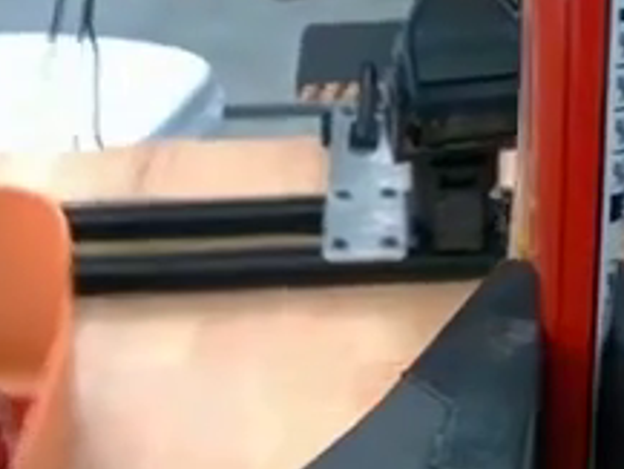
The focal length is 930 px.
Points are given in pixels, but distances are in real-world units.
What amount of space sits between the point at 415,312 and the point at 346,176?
123 mm

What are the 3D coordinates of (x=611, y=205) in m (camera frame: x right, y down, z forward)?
(0.028, -0.003, 0.083)

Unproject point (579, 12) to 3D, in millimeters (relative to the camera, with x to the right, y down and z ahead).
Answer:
(24, -20, 79)

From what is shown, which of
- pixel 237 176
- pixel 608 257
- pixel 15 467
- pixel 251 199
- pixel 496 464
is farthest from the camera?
pixel 237 176

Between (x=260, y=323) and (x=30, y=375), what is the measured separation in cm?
12.3

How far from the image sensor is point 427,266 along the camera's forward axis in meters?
0.571

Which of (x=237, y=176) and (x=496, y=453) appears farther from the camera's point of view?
(x=237, y=176)

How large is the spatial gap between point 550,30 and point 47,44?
4.432 feet

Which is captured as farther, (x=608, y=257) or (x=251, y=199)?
(x=251, y=199)

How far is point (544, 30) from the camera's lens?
83 millimetres

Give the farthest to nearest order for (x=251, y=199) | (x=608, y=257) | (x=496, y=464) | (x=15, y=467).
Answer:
(x=251, y=199) → (x=15, y=467) → (x=608, y=257) → (x=496, y=464)

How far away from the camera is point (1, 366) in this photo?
0.533m

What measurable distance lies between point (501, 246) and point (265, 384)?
0.544 ft

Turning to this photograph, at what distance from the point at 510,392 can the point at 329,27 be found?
2.878 meters

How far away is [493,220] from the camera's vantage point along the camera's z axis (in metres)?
0.568

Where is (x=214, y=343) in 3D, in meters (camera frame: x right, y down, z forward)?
(-0.052, 0.061, 0.552)

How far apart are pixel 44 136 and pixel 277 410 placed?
2.440 feet

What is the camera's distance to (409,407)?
71 millimetres

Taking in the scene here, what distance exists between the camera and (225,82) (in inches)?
104.37

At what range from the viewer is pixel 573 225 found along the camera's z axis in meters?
0.084

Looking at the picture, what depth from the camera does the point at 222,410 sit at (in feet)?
1.676

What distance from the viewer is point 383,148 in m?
0.664
